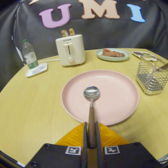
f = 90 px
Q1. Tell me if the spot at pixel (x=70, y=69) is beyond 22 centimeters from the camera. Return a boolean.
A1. True

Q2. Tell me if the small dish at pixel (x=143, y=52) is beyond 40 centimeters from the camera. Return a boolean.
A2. True

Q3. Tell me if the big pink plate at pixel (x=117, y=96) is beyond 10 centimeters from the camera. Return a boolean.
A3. True

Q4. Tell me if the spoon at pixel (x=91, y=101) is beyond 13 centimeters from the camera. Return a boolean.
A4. True

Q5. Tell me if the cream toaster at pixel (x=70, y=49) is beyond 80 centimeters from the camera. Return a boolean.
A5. False

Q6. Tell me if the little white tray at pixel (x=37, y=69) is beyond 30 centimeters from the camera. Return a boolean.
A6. True

